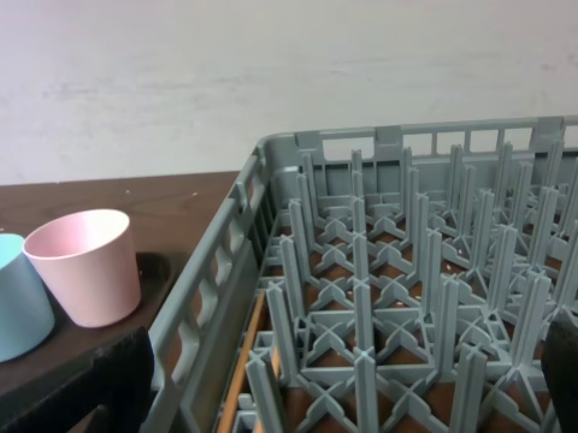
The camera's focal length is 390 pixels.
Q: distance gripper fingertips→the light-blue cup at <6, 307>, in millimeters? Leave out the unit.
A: 326
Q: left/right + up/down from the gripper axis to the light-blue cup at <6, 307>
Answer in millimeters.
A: left: 257, then down: 115
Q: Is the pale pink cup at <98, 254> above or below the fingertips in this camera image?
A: above
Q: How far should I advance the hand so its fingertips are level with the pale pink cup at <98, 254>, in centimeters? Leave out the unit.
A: 18.6
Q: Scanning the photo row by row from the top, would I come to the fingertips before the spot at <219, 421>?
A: yes
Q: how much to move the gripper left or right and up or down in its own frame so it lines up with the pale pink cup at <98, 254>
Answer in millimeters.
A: left: 191, then down: 81
